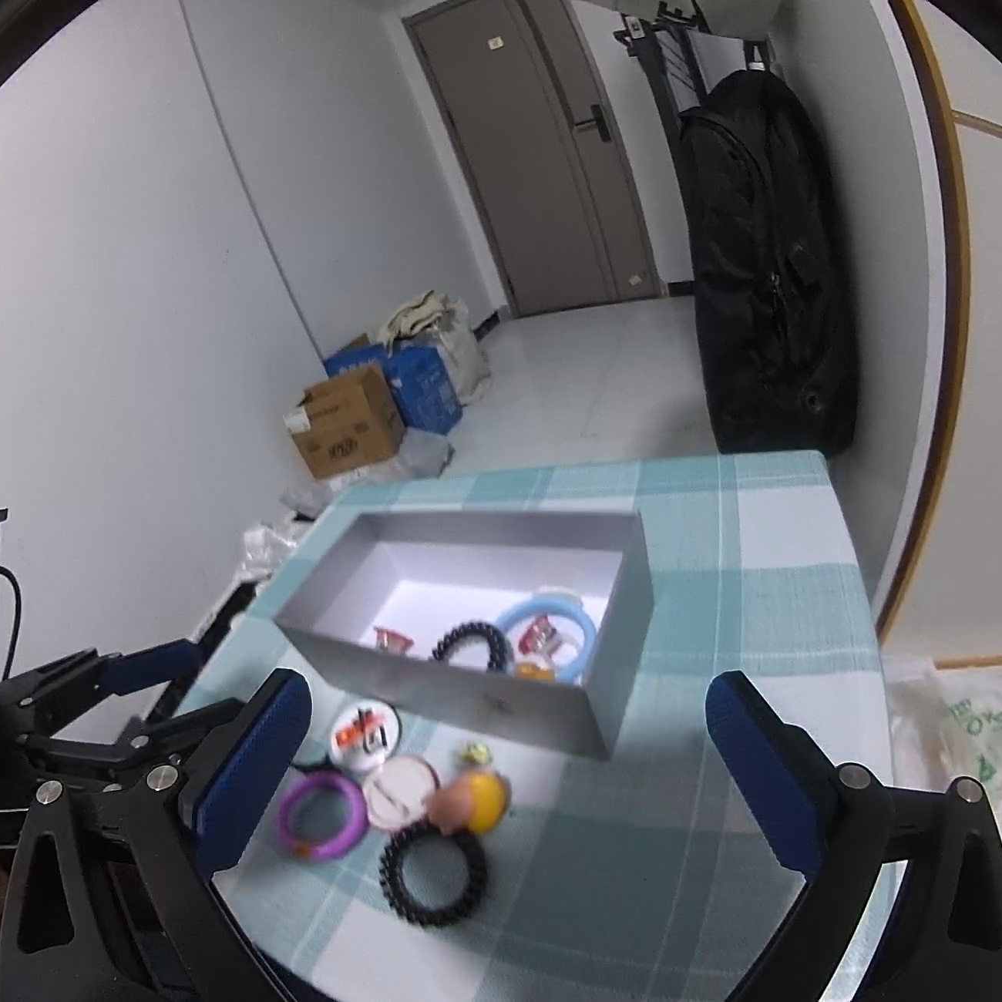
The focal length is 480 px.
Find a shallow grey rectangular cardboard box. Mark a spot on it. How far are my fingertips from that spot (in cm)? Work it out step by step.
Where the fingertips would meet: pixel (514, 665), depth ~ 12.9 cm
Shallow grey rectangular cardboard box: pixel (453, 551), depth ~ 28.9 cm
Forward = object depth - fingertip depth = 28.9 - 12.9 = 16.0 cm
Right of the fingertips ~ -3.6 cm
Down from the fingertips ~ -2.6 cm
Distance = sqrt(forward**2 + right**2 + down**2) = sqrt(16.0**2 + (-3.6)**2 + (-2.6)**2) = 16.6 cm
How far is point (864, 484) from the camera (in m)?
0.391
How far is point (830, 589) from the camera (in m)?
0.212
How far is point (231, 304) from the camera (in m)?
1.017
